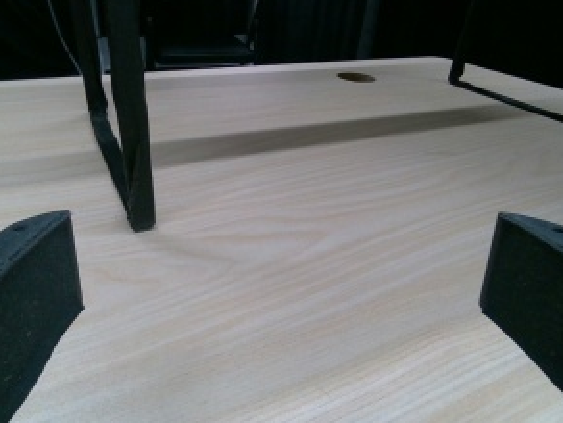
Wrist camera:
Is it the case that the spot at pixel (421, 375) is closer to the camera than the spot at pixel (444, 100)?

Yes.

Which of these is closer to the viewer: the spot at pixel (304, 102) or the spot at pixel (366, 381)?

The spot at pixel (366, 381).

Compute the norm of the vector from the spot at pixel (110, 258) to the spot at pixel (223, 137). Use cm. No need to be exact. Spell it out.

Seventeen centimetres.

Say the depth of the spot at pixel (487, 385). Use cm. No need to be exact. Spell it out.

Sixteen centimetres.

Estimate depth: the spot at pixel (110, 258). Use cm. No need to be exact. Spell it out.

Twenty centimetres.

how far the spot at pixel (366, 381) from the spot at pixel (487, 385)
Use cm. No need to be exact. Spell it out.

Five centimetres.

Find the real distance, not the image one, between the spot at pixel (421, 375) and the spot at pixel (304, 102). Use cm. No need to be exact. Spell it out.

Thirty-three centimetres.

